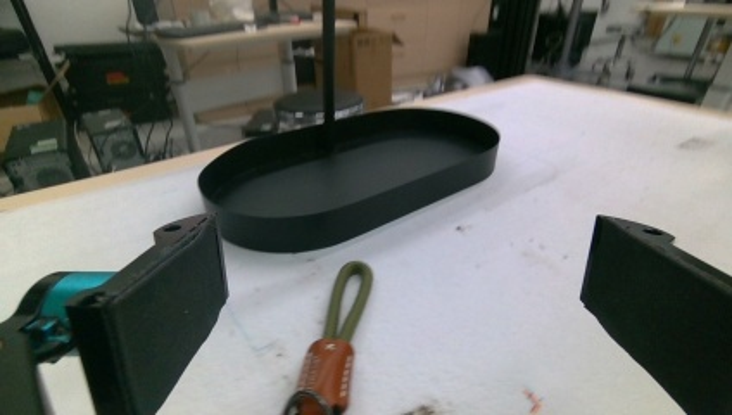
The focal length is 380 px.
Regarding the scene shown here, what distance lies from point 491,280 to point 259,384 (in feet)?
0.49

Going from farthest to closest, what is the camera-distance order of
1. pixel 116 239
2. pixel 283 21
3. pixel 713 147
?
pixel 283 21
pixel 713 147
pixel 116 239

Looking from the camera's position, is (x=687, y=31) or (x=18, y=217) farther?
(x=687, y=31)

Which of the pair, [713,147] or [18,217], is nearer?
[18,217]

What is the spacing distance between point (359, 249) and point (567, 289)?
136 mm

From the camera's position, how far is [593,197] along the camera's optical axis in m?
0.33

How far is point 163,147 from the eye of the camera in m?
2.08

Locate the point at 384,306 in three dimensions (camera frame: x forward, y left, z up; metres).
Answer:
(0.221, -0.010, -0.058)

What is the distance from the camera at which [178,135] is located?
224.6 centimetres

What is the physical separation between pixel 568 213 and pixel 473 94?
367 mm

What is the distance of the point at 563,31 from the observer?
3127mm

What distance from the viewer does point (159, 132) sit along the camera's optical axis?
2.30m

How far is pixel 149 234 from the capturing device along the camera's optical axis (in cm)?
28.6

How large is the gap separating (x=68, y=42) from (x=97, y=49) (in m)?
0.34

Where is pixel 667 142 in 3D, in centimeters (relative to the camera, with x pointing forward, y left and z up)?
(43.4, -35.1, 7.6)

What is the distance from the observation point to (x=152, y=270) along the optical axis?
64mm

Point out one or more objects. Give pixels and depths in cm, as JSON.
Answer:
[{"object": "key strap", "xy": [339, 344], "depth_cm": 18.2}, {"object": "black tray", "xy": [363, 177], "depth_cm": 36.3}]

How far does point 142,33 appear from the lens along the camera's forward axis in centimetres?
137.2
